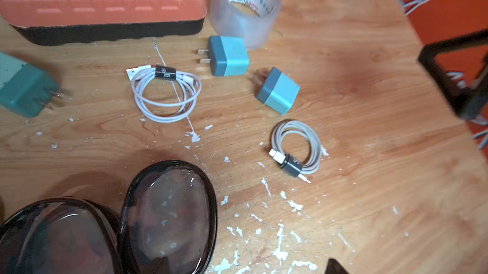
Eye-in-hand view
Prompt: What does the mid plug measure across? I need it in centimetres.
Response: 4 centimeters

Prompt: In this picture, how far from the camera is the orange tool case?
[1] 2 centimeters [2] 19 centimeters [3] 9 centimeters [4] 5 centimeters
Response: 2

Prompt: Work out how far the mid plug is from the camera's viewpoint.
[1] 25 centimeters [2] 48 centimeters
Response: 1

